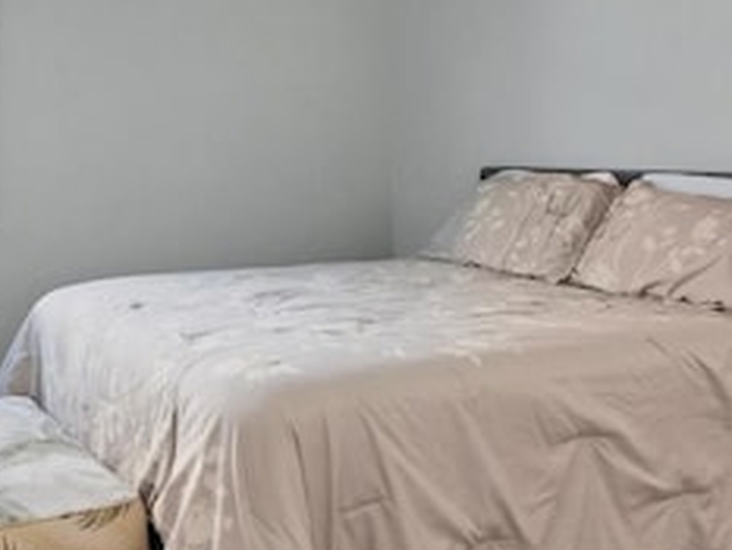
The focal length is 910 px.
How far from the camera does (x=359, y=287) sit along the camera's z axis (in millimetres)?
3165

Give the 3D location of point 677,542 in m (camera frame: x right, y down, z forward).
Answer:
(0.69, 0.62, 2.54)

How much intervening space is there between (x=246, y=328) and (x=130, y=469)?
1.53 feet

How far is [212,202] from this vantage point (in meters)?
4.17

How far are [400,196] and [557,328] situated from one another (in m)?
2.31

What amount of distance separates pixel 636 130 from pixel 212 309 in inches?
74.4

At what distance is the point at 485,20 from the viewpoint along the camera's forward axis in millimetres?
4255

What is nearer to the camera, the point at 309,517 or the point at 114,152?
the point at 309,517

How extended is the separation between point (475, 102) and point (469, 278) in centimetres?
118

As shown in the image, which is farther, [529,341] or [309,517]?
[529,341]

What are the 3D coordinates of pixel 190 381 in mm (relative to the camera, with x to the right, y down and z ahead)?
(-396, 237, 2039)

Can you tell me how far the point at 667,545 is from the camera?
2519mm

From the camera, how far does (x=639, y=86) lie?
3.70 metres

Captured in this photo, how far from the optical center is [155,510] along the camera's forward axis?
209 centimetres

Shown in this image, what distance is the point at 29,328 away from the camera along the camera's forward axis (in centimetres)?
297

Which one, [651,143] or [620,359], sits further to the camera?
[651,143]

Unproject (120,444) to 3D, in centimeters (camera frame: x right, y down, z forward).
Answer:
(-61, 42, 225)

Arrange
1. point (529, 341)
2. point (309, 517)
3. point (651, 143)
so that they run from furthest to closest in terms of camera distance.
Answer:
1. point (651, 143)
2. point (529, 341)
3. point (309, 517)

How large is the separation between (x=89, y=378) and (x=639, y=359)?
1378 mm

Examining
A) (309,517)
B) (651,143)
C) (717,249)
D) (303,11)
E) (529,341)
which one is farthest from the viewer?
(303,11)

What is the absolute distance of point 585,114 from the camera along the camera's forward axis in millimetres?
3897

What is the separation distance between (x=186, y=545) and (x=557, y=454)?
86 cm

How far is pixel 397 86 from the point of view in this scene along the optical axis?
15.5ft
